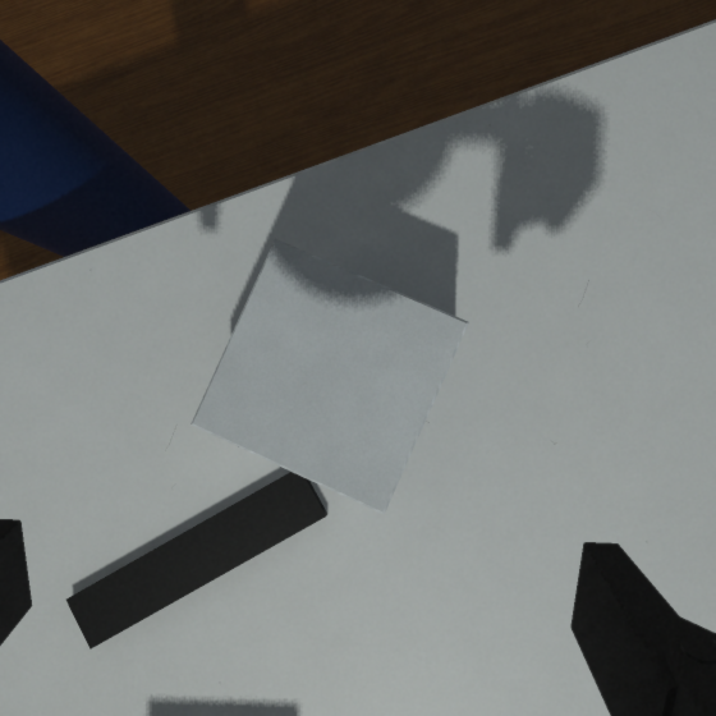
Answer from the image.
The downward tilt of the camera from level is 85°.
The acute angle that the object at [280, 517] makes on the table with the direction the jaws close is 32°.
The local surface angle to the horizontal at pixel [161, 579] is 0°.
